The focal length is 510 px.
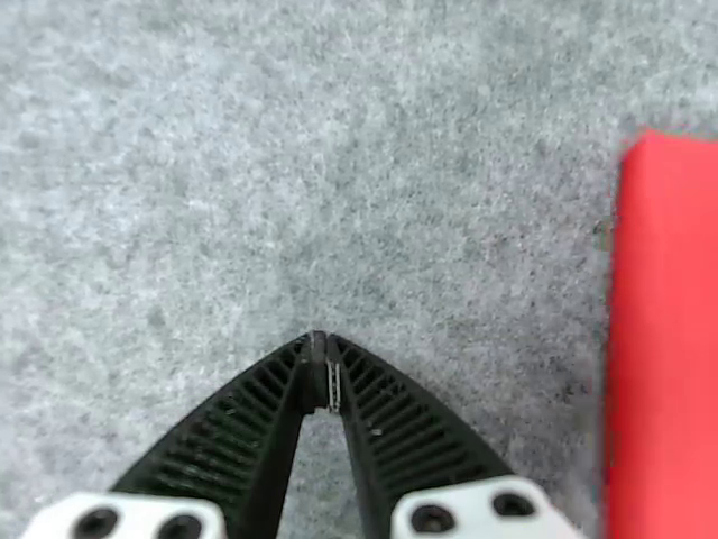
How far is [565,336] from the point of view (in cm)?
13.4

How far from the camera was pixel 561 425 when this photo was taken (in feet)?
0.448

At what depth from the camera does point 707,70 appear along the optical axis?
0.133 metres

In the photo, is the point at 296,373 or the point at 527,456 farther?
the point at 527,456

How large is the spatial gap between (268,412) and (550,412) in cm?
7.9

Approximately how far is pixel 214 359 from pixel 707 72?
0.147 metres

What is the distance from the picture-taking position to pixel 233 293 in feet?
0.408

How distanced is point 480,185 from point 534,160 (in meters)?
0.015

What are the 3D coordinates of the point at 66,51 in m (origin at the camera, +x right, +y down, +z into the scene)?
(-0.066, -0.050, 0.121)

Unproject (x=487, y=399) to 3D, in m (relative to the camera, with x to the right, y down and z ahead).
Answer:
(0.037, 0.035, 0.133)

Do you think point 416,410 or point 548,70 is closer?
point 416,410

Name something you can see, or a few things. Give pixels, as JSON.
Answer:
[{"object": "red shirt", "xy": [668, 338]}]

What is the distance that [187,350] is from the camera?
125mm

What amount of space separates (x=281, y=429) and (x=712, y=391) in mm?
102

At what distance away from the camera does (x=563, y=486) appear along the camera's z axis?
138 mm

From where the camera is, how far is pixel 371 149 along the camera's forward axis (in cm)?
12.4

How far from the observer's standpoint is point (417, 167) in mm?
126
